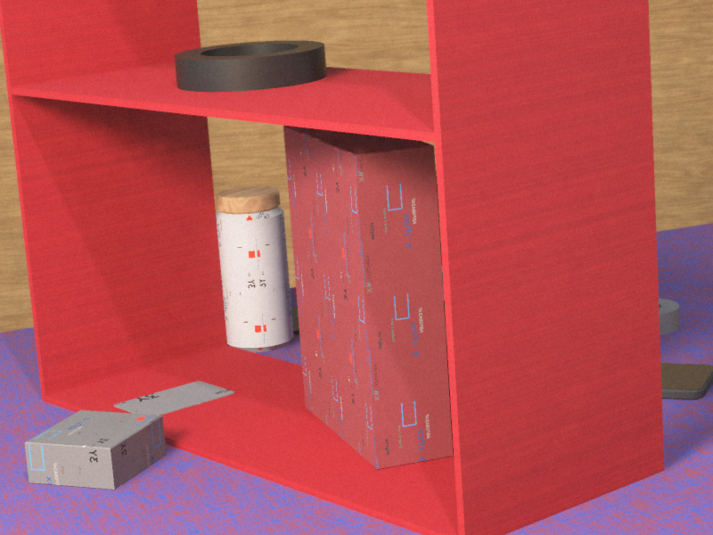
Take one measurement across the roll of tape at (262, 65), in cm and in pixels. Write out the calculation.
Physical span ≈ 11.3 cm
Endpoints: (175, 72), (325, 60)
Span in the image = √((325 − 175)² + (72 − 60)²) = 150 px
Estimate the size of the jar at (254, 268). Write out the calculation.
Physical span ≈ 14.9 cm
Endpoints: (247, 186), (261, 351)
Span in the image = √((261 − 247)² + (351 − 186)²) = 166 px
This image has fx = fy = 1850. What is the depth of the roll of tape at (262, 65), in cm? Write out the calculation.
Depth = focal length × physical span / span in the image = 1850 × 11.3 / 150 = 139.4 cm
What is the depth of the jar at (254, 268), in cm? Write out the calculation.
Depth = focal length × physical span / span in the image = 1850 × 14.9 / 166 = 166.1 cm
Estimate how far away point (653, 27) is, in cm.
456.6
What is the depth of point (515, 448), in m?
1.184
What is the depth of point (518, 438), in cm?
118.4
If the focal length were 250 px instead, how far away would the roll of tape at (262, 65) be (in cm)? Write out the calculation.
Depth = focal length × physical span / span in the image = 250 × 11.3 / 150 = 18.8 cm
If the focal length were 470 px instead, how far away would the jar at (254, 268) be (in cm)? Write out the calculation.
Depth = focal length × physical span / span in the image = 470 × 14.9 / 166 = 42.2 cm
